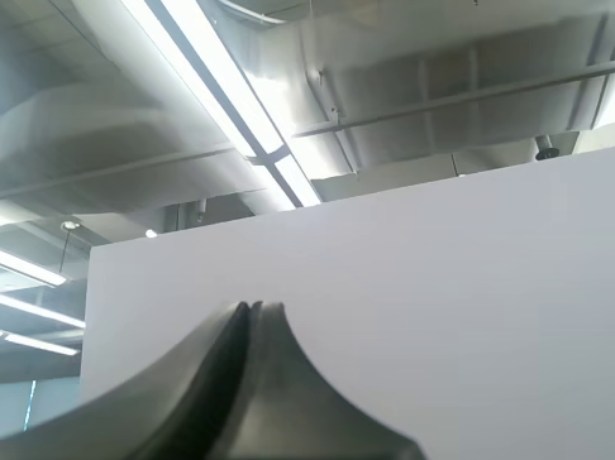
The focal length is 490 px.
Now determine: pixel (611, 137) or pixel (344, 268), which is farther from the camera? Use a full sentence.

Out of pixel (611, 137) and pixel (344, 268), the one further from the camera is pixel (611, 137).

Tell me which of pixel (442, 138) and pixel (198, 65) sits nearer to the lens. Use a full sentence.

Looking at pixel (442, 138) and pixel (198, 65), what sits nearer the lens is pixel (198, 65).

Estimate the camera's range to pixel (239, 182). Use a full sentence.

In camera coordinates, pixel (239, 182) has a depth of 3.06 m.

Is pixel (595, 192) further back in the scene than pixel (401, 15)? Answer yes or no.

No

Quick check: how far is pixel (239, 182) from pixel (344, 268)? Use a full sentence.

A straight line from pixel (239, 182) to pixel (344, 268) would be 2.53 m long.

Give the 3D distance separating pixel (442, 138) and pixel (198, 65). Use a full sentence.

As the crow flies, pixel (442, 138) to pixel (198, 65) is 1.48 m.

